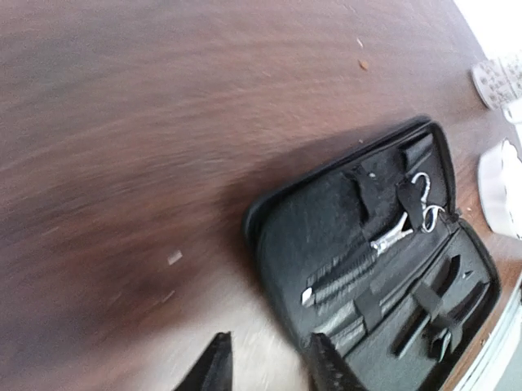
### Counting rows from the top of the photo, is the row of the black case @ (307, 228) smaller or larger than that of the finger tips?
Smaller

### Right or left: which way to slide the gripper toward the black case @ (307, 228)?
right

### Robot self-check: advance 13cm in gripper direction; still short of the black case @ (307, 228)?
No

